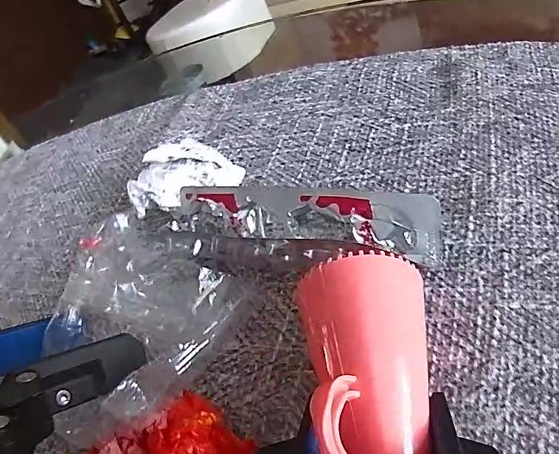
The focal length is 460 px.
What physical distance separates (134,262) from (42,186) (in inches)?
8.23

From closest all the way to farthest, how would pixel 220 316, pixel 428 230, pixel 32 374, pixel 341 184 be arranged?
1. pixel 32 374
2. pixel 428 230
3. pixel 220 316
4. pixel 341 184

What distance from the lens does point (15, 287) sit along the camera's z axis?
25.9cm

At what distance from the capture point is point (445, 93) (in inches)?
8.23

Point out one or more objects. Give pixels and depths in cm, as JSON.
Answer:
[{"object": "pink cup", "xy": [373, 397], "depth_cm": 9.5}, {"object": "rigid coral plastic cup", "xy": [366, 346], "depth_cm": 10.2}]

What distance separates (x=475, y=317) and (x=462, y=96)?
12.2 centimetres

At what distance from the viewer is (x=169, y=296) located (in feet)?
0.587

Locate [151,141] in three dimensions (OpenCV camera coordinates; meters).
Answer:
(-0.085, -0.057, 0.288)

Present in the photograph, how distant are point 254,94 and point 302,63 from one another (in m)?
0.043

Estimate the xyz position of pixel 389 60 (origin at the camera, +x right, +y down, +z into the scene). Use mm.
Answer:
(60, -100, 249)

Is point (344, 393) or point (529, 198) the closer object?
point (344, 393)

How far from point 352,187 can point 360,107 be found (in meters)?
0.060

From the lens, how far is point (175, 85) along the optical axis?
36.7cm

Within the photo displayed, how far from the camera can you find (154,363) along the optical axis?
0.523 ft

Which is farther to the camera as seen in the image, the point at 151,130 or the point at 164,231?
the point at 151,130

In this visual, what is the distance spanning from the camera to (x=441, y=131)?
0.627 feet

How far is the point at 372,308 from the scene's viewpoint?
10.7cm

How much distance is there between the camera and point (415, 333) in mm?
106
